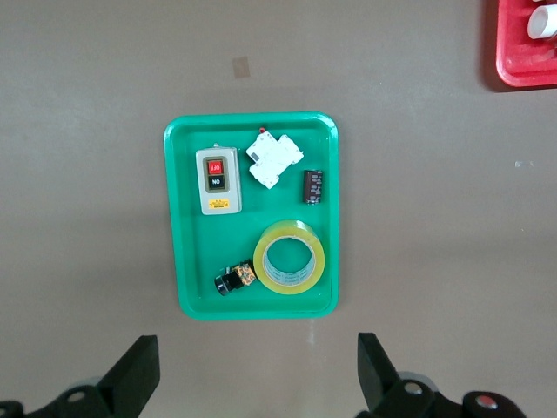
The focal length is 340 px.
> How far to the side of the end effector does the yellow tape @ column 281, row 282 lie, in mm?
10 mm to the right
> am i left of the green tray @ column 211, row 243
Reply YES or NO.
NO
> Looking at this photo, what's the depth of the yellow tape @ column 281, row 282, in mm?
539 mm
> how far do the fingers have to go forward to get to the green tray @ column 211, row 243
Give it in mm.
404 mm
